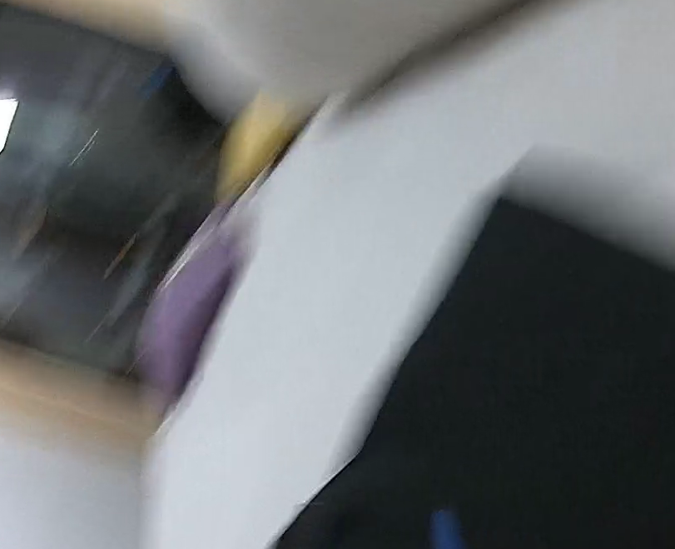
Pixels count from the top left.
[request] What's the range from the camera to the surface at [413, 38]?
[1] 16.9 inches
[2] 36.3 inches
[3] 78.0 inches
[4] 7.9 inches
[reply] [1] 16.9 inches
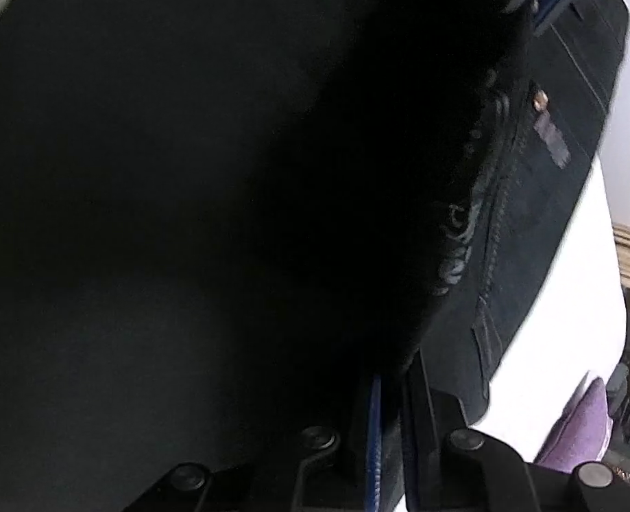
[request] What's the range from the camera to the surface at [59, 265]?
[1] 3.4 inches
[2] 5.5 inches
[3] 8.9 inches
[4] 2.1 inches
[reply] [1] 3.4 inches
